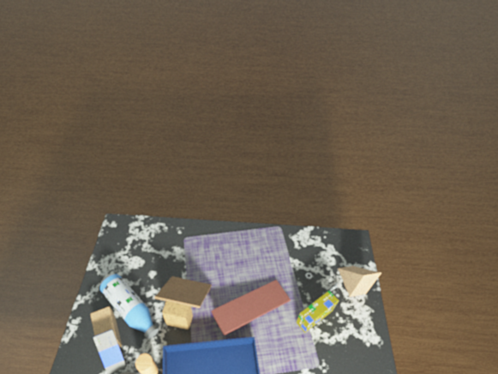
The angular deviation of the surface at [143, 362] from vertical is 90 deg.
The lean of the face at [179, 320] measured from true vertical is 1 deg.
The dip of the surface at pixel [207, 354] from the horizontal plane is 0 deg.
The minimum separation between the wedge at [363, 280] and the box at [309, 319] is 6.8 centimetres.
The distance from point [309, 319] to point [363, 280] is 16.7 centimetres.
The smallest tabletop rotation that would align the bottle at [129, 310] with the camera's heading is 50 deg.
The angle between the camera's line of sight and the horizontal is 49 deg.
